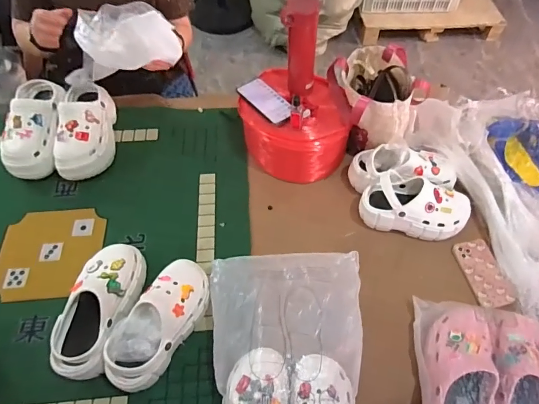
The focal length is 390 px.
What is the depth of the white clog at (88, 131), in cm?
95.8
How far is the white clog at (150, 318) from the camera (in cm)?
72.9
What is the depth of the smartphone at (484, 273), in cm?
87.2
